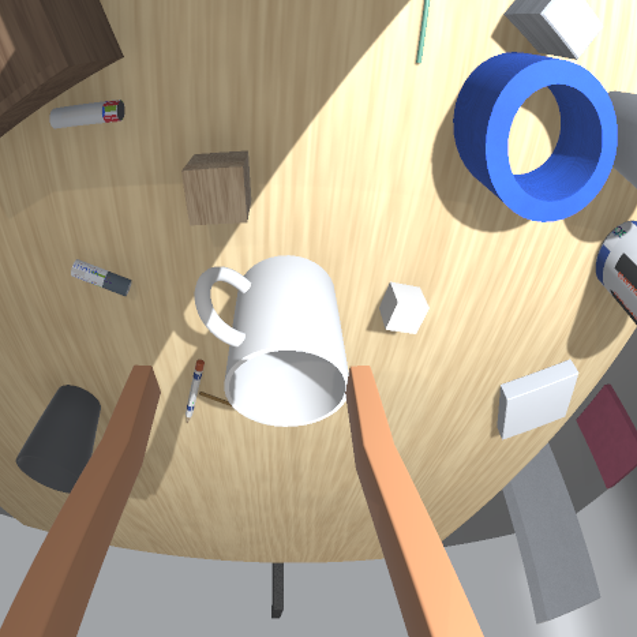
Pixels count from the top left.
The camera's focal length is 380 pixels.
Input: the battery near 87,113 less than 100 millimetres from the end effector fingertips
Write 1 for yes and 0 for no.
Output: 0
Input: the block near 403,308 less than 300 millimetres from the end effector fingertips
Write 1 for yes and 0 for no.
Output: 1
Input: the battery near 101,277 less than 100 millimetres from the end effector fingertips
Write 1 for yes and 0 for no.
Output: 0
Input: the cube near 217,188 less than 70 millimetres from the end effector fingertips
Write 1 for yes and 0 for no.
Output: 0
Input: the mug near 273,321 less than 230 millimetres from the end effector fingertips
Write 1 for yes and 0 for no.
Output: 1
